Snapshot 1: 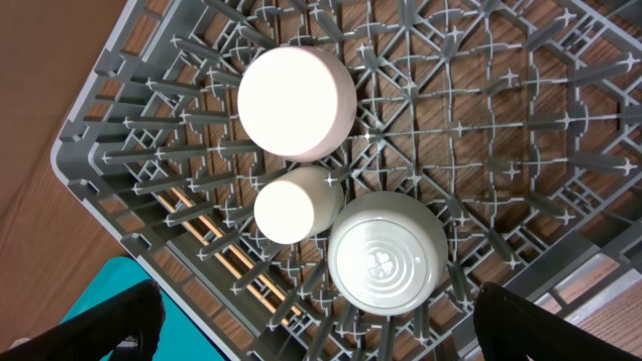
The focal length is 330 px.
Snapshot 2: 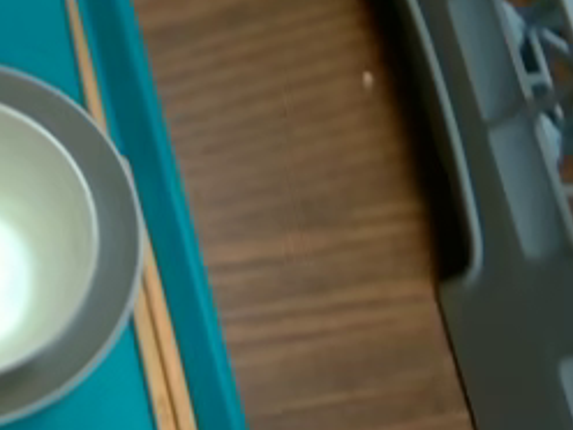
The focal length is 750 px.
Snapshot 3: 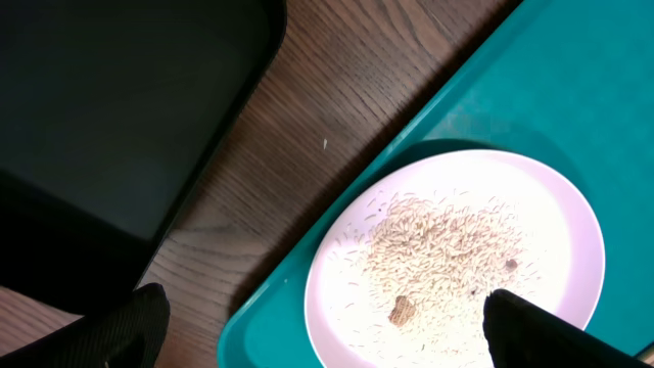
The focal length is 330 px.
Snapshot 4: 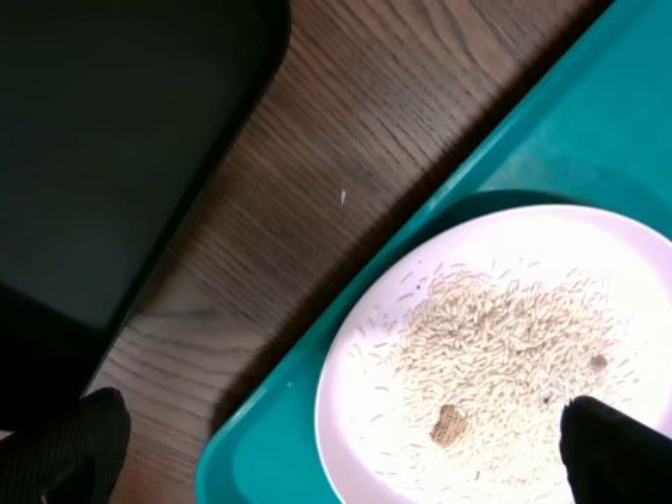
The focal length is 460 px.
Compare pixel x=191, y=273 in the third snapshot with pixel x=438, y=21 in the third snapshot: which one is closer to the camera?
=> pixel x=438, y=21 in the third snapshot
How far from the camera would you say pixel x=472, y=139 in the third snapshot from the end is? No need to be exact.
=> 12 inches
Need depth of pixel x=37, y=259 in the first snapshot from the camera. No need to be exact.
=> 22 inches
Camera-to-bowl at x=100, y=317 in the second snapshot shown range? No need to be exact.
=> 9 inches
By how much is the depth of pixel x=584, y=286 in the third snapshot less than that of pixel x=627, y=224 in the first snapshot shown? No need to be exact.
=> 3 inches
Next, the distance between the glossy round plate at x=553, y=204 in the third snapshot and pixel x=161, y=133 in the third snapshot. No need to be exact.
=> 9 inches
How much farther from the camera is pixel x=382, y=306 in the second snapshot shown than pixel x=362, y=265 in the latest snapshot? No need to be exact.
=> 5 inches
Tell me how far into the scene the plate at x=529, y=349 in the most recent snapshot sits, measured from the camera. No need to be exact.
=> 8 inches
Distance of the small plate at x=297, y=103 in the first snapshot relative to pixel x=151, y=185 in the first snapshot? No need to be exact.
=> 9 inches
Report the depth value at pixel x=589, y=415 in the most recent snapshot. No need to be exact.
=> 3 inches
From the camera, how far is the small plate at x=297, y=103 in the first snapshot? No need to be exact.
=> 12 inches
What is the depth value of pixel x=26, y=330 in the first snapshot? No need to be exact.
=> 23 inches
